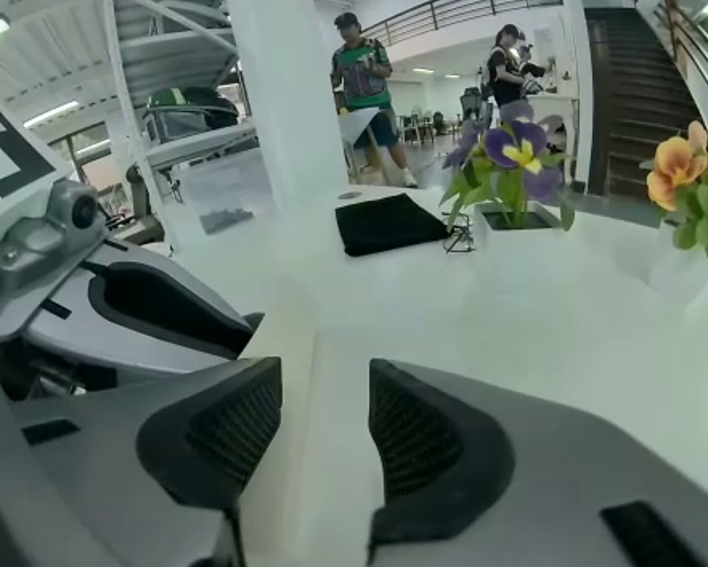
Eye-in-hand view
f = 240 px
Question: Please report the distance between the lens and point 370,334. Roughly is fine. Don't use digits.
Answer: two hundred two millimetres

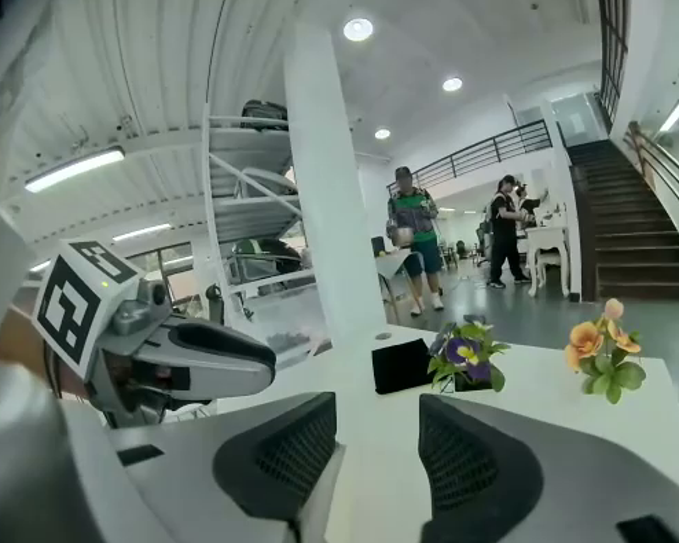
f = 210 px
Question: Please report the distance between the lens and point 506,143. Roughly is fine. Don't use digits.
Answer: four thousand thirteen millimetres

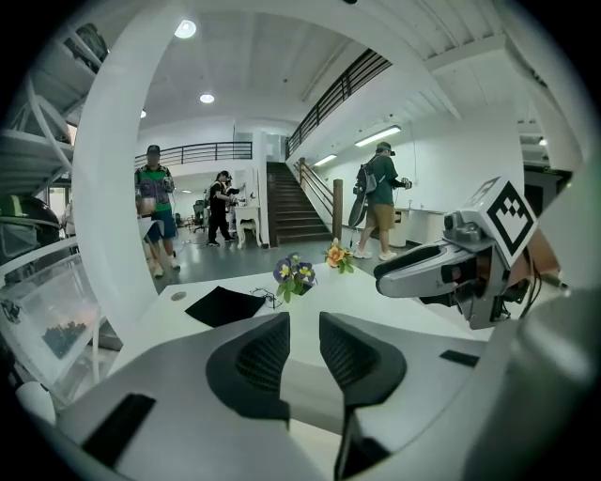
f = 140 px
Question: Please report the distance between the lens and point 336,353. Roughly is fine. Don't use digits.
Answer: eighty-four millimetres

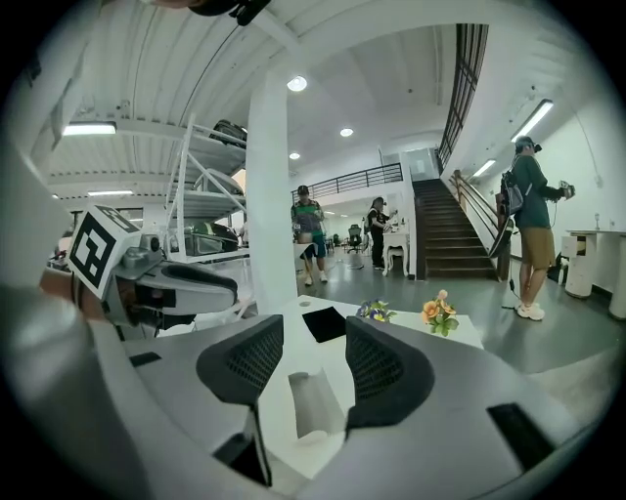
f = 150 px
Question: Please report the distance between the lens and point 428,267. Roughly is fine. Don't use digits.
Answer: two thousand one hundred forty-six millimetres

